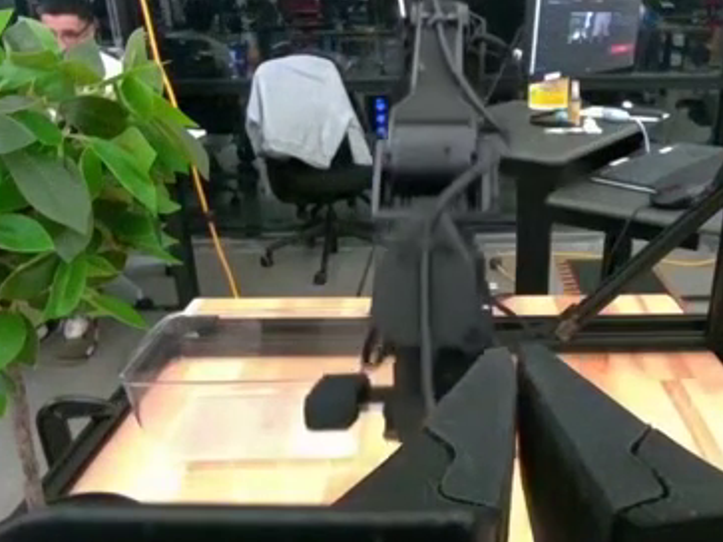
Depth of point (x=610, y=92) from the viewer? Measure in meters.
3.263 m
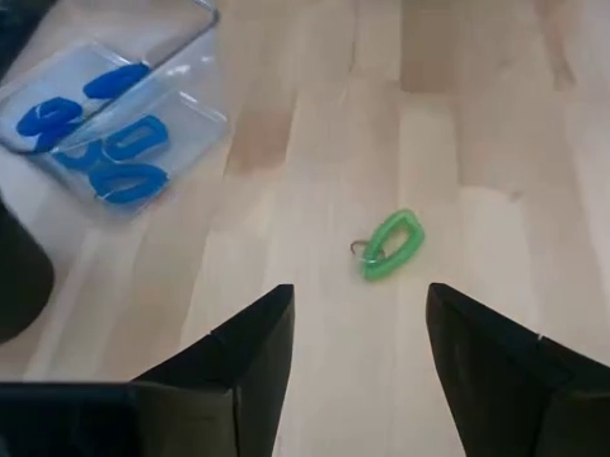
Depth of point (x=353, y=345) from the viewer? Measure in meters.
0.280 m
